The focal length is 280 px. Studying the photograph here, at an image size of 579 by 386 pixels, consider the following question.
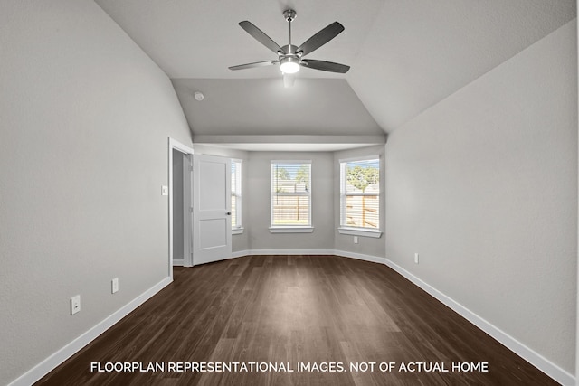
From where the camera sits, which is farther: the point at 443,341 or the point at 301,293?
the point at 301,293

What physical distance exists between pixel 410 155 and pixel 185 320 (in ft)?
11.5

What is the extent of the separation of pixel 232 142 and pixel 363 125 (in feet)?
7.37

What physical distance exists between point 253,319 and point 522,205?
8.10 ft

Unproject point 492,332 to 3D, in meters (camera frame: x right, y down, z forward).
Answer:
(1.72, 1.18, 2.42)

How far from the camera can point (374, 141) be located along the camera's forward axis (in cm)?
496

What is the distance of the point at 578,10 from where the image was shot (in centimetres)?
126

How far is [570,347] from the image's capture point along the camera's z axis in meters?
1.79

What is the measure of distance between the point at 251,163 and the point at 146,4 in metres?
3.48

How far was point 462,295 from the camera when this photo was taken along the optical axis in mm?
2852

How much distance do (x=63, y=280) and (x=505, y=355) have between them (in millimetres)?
3337

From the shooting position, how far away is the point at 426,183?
11.8ft

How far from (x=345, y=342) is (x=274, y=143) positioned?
3.40 m

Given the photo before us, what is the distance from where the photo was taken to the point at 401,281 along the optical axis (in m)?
4.00

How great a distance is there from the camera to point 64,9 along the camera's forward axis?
2.13m

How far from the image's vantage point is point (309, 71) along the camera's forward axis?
394cm

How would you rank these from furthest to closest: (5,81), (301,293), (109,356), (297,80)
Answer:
(297,80) → (301,293) → (109,356) → (5,81)

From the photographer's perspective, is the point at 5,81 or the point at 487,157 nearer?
the point at 5,81

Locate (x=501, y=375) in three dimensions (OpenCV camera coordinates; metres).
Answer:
(1.42, 1.22, 1.91)

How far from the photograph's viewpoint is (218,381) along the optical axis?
6.05 feet

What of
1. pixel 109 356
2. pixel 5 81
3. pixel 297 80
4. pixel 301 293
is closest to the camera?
pixel 5 81

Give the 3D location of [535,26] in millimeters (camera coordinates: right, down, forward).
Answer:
(1664, -1128, 1931)

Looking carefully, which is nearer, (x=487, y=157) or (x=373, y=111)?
(x=487, y=157)
